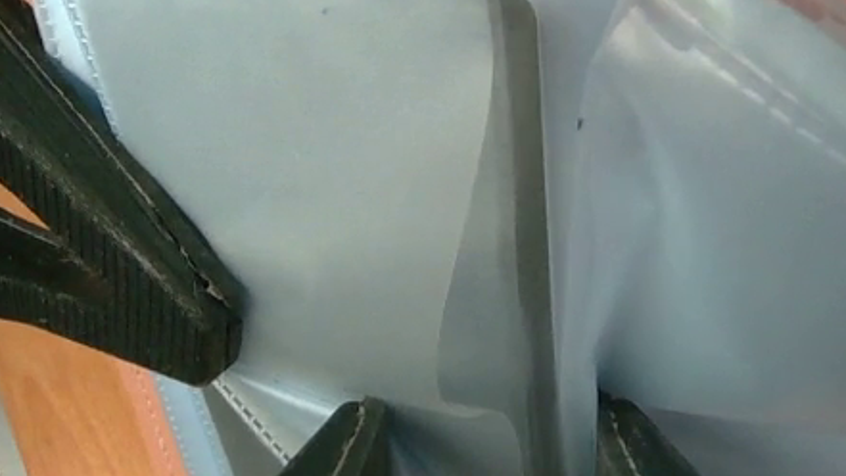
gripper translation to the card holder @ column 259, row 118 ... 0.02m left, 0.04m up, 0.00m forward
